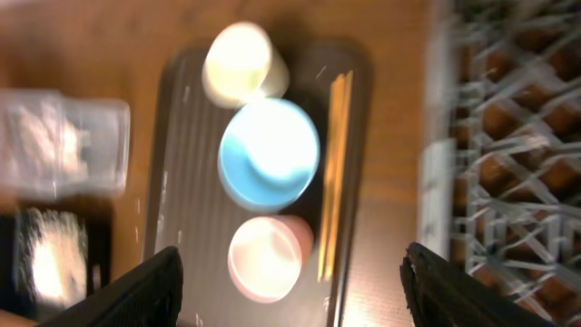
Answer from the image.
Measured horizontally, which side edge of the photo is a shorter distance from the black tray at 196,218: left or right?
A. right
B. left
B. left
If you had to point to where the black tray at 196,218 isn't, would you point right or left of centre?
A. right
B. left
A. right
